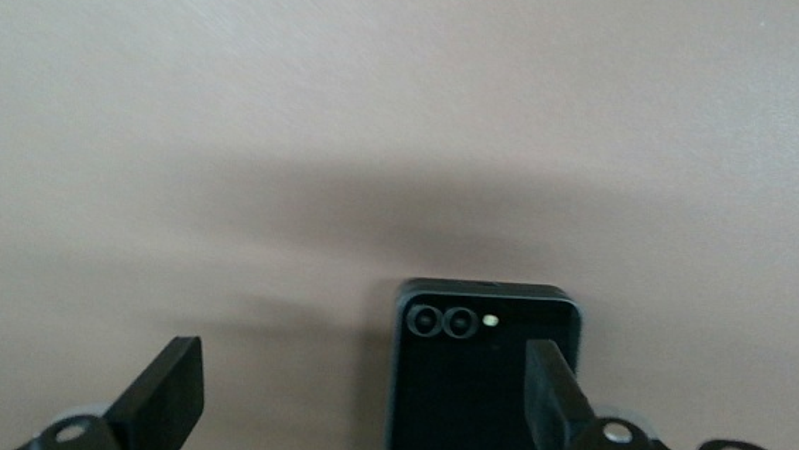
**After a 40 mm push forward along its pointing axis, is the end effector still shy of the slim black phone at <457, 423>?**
No

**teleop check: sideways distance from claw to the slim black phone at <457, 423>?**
Seen from the wrist camera, the slim black phone at <457, 423> is offset from the fingertips by 31 mm right.

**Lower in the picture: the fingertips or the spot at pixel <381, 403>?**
In the picture, the spot at pixel <381, 403> appears lower than the fingertips.

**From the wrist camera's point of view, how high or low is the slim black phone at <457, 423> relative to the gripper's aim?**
Looking through the wrist camera, the vertical separation between the gripper's forward line and the slim black phone at <457, 423> is 40 mm down.

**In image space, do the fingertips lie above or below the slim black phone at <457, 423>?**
The fingertips appear above the slim black phone at <457, 423> in the photo.

